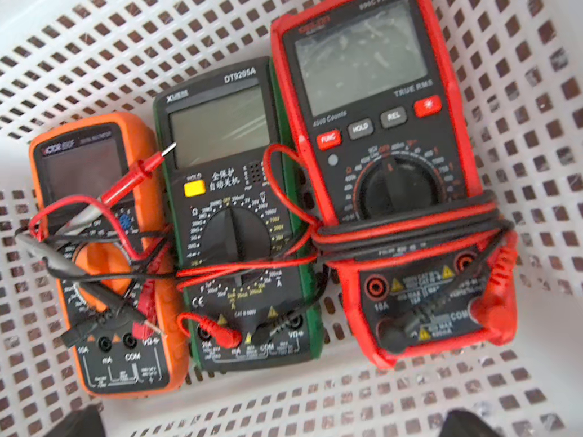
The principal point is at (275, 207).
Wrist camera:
quick one: x, y, z of the red multimeter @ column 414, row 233 from the camera in m? axes x right, y down, z forward.
(0.063, 0.010, 0.165)
